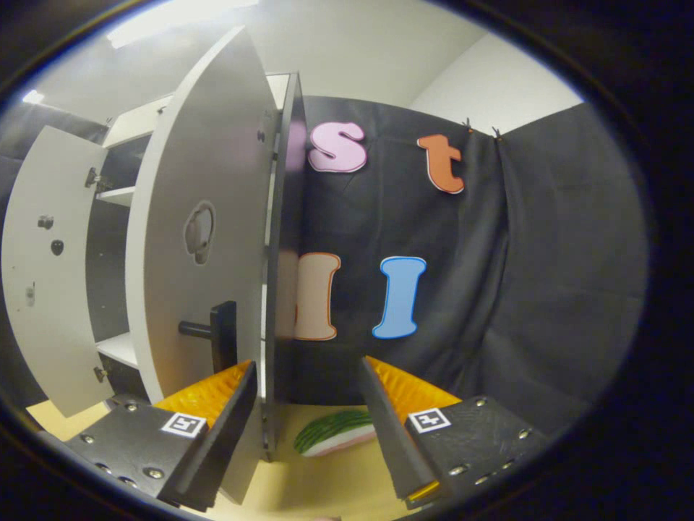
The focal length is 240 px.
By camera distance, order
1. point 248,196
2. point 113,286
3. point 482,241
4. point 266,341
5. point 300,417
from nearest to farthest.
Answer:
point 248,196
point 266,341
point 113,286
point 300,417
point 482,241

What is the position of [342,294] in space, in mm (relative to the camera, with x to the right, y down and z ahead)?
(-13, 119, 721)

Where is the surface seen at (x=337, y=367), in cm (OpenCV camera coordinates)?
(-1.7, 42.8, 74.0)

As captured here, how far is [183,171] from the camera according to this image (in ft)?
0.352

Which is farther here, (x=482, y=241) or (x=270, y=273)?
(x=482, y=241)

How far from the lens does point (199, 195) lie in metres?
0.133

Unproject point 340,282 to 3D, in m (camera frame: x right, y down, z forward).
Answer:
(-0.018, 0.078, 0.717)

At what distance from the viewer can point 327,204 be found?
0.695m

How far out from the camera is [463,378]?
32.32 inches

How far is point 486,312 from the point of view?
79.8cm

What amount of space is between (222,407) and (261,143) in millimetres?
327

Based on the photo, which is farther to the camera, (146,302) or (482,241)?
(482,241)

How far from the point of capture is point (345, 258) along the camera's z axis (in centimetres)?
71.4

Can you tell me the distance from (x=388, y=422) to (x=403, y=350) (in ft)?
2.570

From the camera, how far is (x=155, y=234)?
0.089 meters

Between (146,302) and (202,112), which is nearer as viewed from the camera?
(146,302)

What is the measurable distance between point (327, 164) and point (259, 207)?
0.486 meters

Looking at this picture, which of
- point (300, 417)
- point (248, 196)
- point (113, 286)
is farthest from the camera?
point (300, 417)

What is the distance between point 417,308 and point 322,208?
493 mm

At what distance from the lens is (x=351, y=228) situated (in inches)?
28.02

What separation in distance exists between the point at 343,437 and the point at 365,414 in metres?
0.134

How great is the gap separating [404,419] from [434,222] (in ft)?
2.529

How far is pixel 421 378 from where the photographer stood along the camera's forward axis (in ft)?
2.591
